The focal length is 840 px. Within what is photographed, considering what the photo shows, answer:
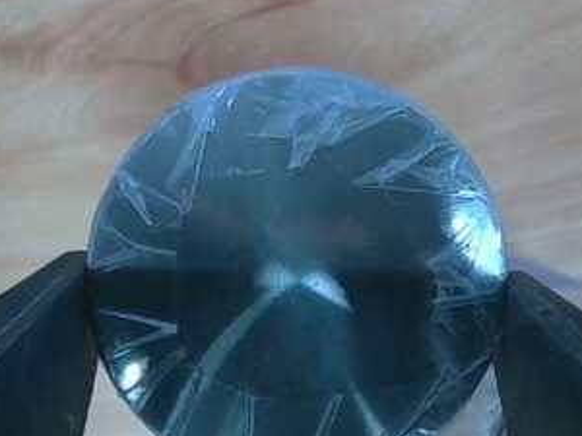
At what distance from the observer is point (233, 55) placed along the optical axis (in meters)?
0.286

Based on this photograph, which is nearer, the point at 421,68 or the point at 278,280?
the point at 278,280

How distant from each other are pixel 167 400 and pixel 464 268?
0.052m

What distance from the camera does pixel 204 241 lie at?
5.34 inches

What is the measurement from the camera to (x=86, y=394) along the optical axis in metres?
0.133

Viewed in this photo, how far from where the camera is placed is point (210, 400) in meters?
0.136

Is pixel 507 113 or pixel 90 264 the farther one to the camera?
pixel 507 113

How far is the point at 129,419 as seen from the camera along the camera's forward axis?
0.295m

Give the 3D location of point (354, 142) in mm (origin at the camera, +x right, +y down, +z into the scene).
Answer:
(10, -12, 136)

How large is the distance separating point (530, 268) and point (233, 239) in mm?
181

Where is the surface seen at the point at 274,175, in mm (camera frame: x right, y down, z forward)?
(-3, -7, 136)

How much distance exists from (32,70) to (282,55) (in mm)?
86

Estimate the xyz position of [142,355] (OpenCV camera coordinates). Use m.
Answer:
(-0.024, 0.022, 0.136)

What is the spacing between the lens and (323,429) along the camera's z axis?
136 mm

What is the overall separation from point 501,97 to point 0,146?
0.174 meters

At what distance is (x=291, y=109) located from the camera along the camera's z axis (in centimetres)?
13.6

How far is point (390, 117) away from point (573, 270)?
0.585 ft

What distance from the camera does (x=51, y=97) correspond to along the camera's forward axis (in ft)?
0.944

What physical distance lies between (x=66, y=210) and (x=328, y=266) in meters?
0.177

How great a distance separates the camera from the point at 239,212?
135mm

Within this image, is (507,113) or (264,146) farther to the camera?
(507,113)
